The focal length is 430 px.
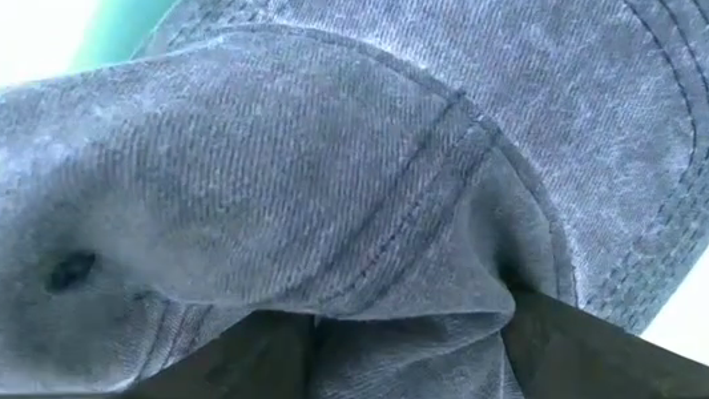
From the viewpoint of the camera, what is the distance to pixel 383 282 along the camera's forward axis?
81 millimetres

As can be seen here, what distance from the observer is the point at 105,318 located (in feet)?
0.291

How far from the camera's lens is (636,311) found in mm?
125

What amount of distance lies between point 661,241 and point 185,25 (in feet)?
0.440

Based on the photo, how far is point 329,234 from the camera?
79 millimetres

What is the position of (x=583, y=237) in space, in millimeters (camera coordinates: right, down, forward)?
(58, 10, 107)

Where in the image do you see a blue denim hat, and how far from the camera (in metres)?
[330,176], 0.078 metres

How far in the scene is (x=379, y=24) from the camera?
84mm

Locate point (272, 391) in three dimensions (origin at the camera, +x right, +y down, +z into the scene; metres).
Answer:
(-0.014, 0.033, 0.073)

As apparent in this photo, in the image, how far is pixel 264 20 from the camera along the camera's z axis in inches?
3.38

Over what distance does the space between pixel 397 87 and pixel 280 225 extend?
34 mm

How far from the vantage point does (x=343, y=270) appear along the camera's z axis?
0.080 meters

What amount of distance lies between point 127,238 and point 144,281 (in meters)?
0.011

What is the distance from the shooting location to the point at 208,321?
0.292 feet

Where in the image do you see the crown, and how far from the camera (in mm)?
(397, 307), 84 mm

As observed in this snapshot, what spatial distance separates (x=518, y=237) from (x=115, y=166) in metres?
0.079
